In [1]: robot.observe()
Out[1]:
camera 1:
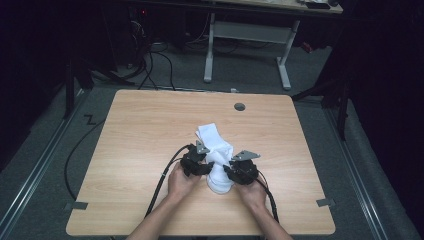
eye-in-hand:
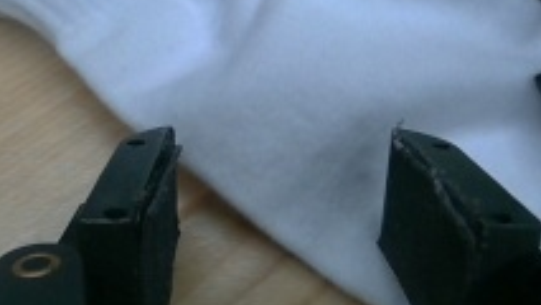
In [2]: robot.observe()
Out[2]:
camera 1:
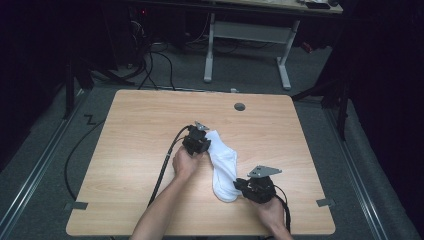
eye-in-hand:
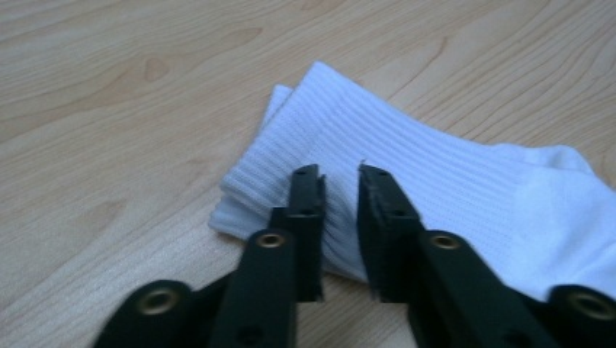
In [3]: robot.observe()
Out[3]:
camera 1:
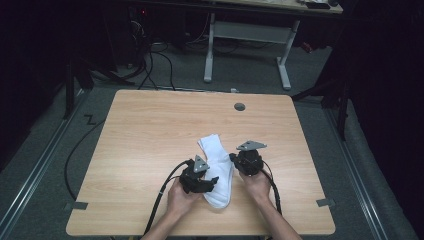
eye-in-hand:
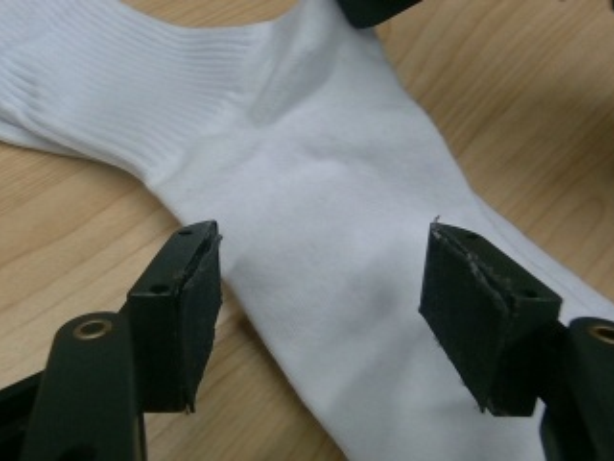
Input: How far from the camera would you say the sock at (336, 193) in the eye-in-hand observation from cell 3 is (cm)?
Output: About 11.0 cm.
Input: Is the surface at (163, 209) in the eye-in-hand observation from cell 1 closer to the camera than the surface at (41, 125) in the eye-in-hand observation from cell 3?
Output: Yes.
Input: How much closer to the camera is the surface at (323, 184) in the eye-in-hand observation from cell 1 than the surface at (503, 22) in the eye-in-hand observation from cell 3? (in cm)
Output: 12.0 cm.
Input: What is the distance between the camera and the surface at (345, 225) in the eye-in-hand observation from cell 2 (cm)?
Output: About 9.8 cm.
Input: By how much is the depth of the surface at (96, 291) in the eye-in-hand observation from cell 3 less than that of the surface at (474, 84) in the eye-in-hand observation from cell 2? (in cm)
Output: 4.6 cm.
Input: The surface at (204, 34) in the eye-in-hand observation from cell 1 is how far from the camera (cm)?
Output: About 10.6 cm.
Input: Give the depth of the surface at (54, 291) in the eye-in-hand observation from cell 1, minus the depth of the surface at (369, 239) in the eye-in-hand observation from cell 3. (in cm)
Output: -4.4 cm.
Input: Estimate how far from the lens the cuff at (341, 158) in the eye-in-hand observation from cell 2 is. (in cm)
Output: About 11.4 cm.
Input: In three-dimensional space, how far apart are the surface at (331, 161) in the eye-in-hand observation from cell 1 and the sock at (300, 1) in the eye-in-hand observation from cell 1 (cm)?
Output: About 3.0 cm.
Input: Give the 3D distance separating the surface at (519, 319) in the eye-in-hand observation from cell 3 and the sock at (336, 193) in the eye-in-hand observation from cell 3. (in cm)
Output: About 5.7 cm.
